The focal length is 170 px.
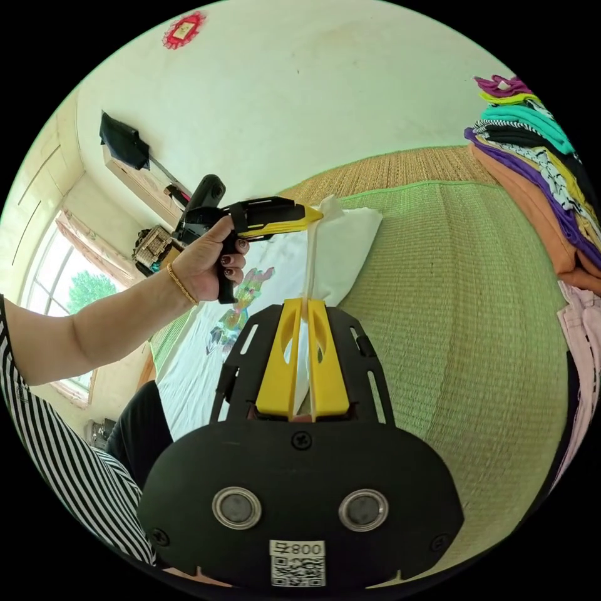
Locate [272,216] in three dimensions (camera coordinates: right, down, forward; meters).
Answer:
(-0.034, -0.094, 0.174)

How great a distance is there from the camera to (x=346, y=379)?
0.068 meters

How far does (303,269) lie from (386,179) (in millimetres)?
333

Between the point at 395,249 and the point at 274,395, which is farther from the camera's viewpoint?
the point at 395,249

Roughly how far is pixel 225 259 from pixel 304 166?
68.7 centimetres

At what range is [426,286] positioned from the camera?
187 mm

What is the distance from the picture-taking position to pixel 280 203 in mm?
172

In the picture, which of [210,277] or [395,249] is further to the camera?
[395,249]

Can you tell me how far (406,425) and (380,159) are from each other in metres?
0.676

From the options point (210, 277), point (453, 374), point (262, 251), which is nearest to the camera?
point (453, 374)

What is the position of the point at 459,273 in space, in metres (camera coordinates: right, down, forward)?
(0.196, -0.039, 0.166)

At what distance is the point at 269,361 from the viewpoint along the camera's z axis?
0.075m

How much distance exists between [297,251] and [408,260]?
246mm

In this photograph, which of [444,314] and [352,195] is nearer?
[444,314]

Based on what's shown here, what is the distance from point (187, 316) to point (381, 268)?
2.330 feet

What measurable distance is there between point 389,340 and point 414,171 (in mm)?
439

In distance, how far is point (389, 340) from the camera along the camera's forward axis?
0.614 ft

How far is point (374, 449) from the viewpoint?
0.040 meters

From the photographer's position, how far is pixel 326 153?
0.523 m

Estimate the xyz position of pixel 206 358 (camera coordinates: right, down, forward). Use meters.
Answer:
(-0.237, 0.132, 0.382)

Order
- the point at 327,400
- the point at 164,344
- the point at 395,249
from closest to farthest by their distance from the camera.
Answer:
the point at 327,400
the point at 395,249
the point at 164,344

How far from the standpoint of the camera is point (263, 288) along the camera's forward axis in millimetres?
394

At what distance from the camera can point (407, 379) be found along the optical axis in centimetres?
15.2
